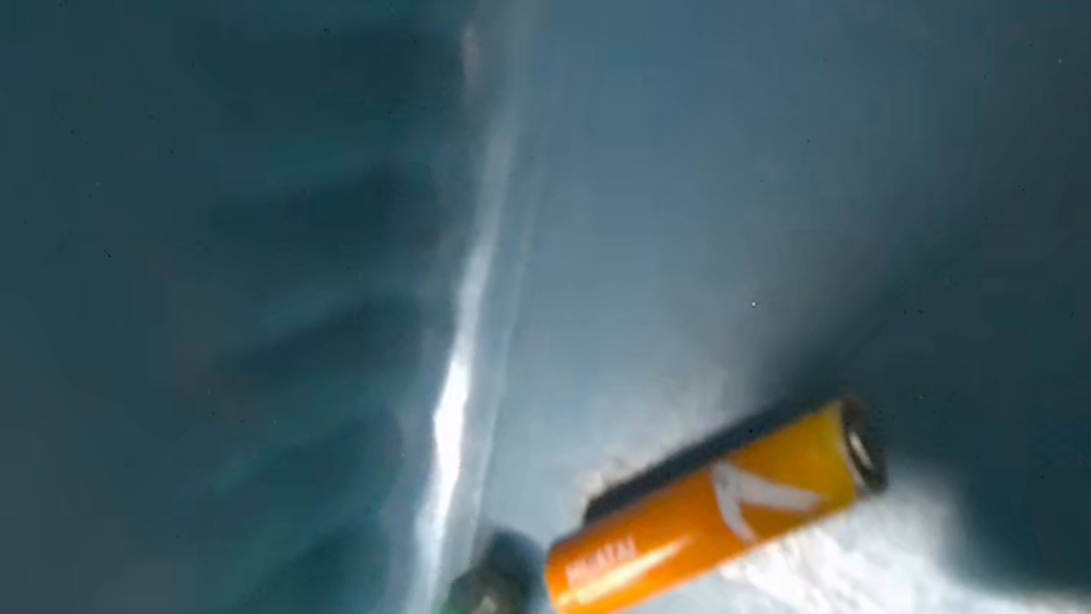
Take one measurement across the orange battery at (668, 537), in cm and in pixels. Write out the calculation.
Actual size ≈ 4.3 cm
Opposite edges: (550, 595), (873, 439)
Size in pixels = √((873 − 550)² + (595 − 439)²) = 359 px
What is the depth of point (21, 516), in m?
0.09
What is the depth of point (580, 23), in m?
0.11
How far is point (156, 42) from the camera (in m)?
0.08
